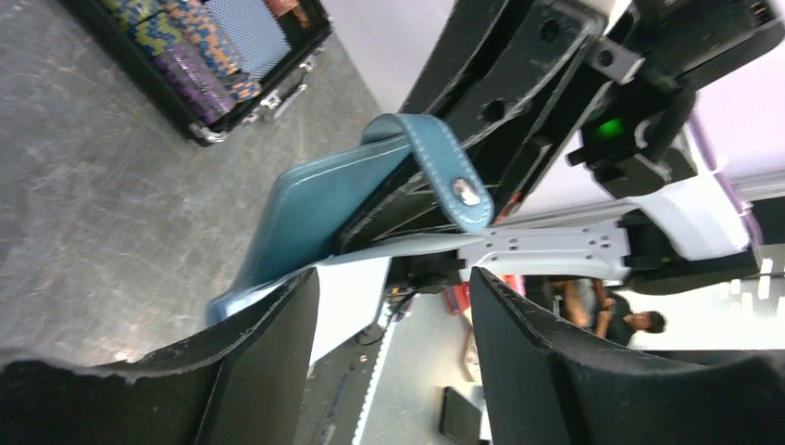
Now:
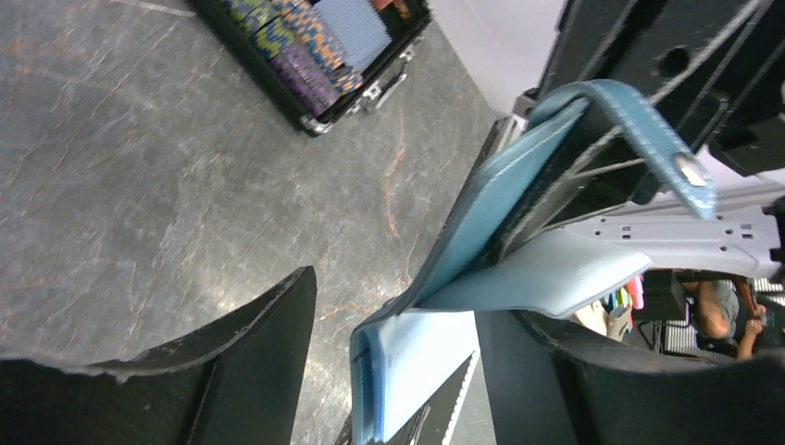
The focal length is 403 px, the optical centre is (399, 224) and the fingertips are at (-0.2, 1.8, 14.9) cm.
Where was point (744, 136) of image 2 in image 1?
[615, 171]
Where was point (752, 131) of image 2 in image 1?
[618, 167]
